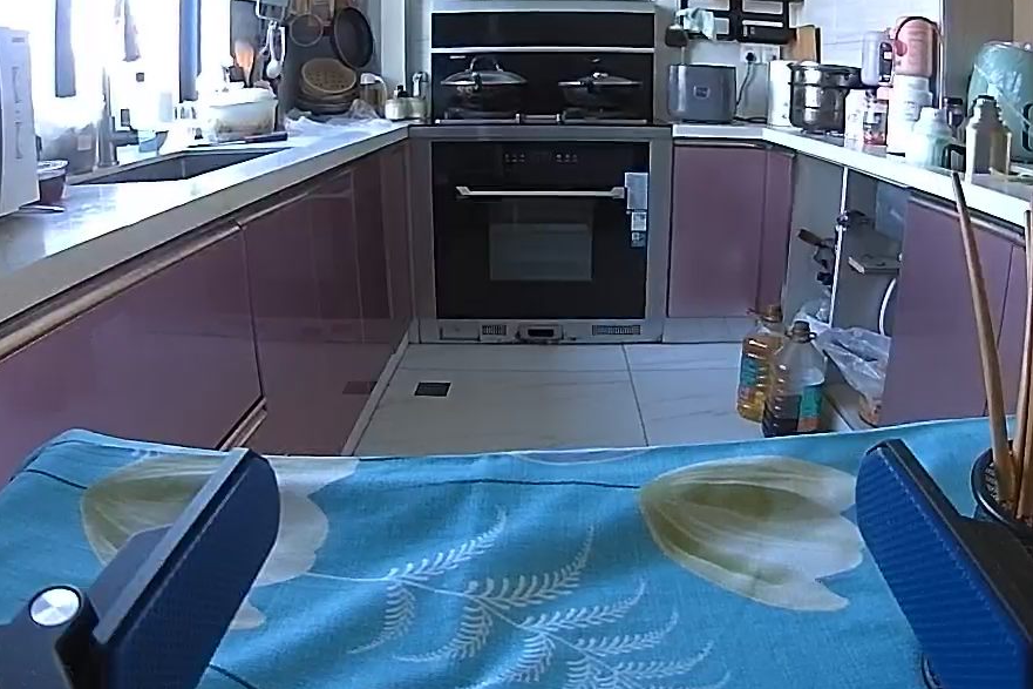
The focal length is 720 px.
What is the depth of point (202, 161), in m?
1.57
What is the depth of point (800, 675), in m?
0.25
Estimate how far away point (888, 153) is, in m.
1.63
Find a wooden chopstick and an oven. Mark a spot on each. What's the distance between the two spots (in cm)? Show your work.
Wooden chopstick: pixel (998, 424), depth ~ 24.3 cm
Oven: pixel (542, 228), depth ~ 246.6 cm
Offset across the image ~ 29.0 cm
Depth offset = 246.6 - 24.3 = 222.3 cm
Distance = sqrt(offset across the image**2 + depth offset**2) = sqrt(29.0**2 + 222.3**2) = 224.2 cm
